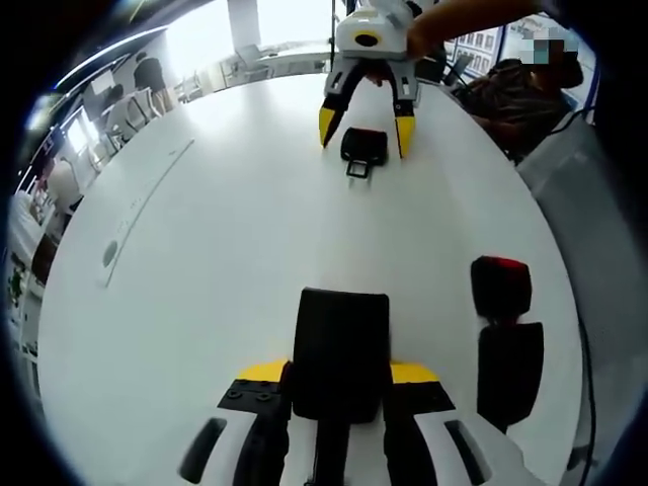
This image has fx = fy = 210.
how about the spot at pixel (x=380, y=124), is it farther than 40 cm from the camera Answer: no
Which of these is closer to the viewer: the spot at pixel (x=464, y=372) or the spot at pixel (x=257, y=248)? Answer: spot at pixel (x=464, y=372)
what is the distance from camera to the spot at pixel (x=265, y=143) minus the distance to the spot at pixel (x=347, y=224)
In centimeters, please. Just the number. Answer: 7.5
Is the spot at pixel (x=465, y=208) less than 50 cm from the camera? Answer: yes
